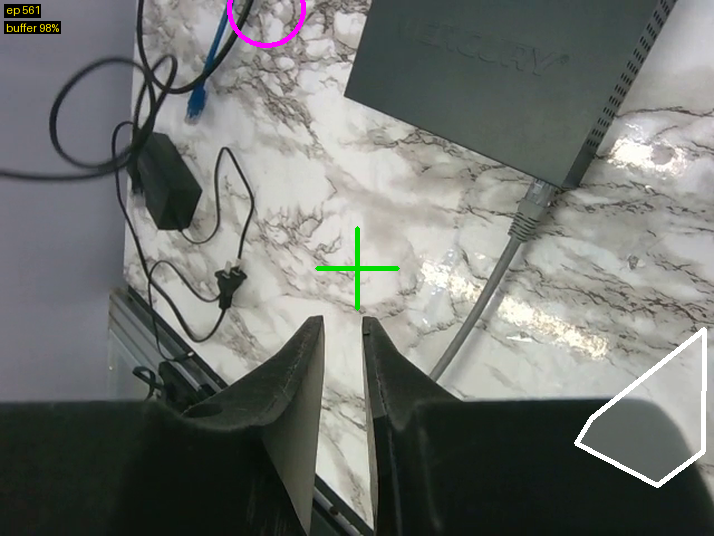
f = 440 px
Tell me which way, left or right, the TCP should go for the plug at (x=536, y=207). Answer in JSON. {"result": "right"}
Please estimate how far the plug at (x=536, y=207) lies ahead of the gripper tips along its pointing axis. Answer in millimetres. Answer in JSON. {"result_mm": 88}
